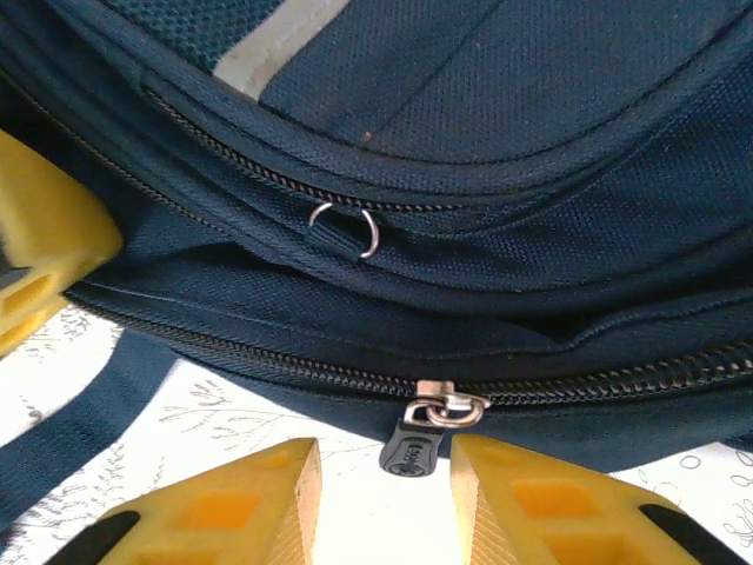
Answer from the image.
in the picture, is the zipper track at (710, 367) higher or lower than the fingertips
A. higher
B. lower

A

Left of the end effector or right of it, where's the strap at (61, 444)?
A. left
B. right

A

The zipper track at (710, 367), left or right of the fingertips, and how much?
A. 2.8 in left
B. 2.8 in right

B

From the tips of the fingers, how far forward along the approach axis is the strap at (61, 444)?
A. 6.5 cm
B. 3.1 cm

A

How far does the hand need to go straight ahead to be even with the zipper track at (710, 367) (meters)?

0.012 m

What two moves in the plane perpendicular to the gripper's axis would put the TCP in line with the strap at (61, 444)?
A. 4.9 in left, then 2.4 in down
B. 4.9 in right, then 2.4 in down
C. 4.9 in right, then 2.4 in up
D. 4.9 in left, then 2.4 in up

A

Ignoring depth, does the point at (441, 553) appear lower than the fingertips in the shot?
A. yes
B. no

A

